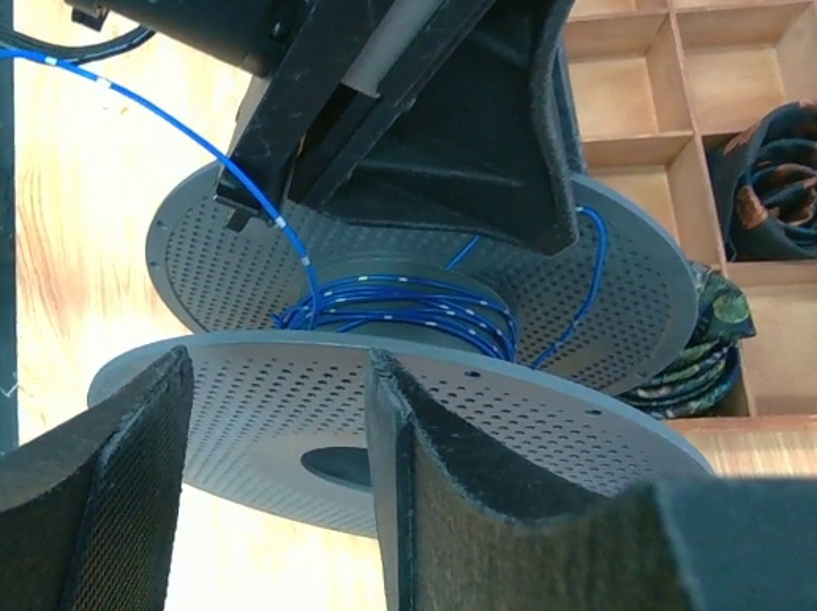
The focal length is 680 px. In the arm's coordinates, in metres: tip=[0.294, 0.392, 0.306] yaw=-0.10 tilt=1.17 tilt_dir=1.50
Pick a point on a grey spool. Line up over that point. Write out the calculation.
Grey spool: at (278, 378)
Where the gripper would land: (289, 375)
Gap right in the picture ≈ -0.004 m
Gap up in the picture ≈ 0.001 m
Picture right, in the arm's axes = (cos(yaw), sin(yaw)) = (cos(-0.10), sin(-0.10)) = (0.995, -0.100)
Picture up, in the arm's axes = (-sin(yaw), cos(yaw)) = (0.100, 0.995)
Move = gap right × picture right + gap up × picture up = -0.004 × (0.995, -0.100) + 0.001 × (0.100, 0.995) = (-0.004, 0.001) m
Goal = tip + move = (0.294, 0.392) + (-0.004, 0.001) = (0.290, 0.393) m
Length of the move = √((-0.004)² + 0.001²) = 0.004 m
Lined up before moving (within 0.02 m)? 0.004 < 0.02, so yes
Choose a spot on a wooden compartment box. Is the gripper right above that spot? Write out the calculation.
Wooden compartment box: at (759, 3)
Where the gripper would land: (289, 375)
Gap right in the picture ≈ 0.266 m
Gap up in the picture ≈ 0.259 m
Picture right, in the arm's axes = (cos(yaw), sin(yaw)) = (cos(-0.10), sin(-0.10)) = (0.995, -0.100)
Picture up, in the arm's axes = (-sin(yaw), cos(yaw)) = (0.100, 0.995)
Move = gap right × picture right + gap up × picture up = 0.266 × (0.995, -0.100) + 0.259 × (0.100, 0.995) = (0.291, 0.231) m
Goal = tip + move = (0.294, 0.392) + (0.291, 0.231) = (0.585, 0.623) m
Length of the move = √(0.291² + 0.231²) = 0.372 m
Lined up (within 0.02 m)? 0.372 ≥ 0.02, so no
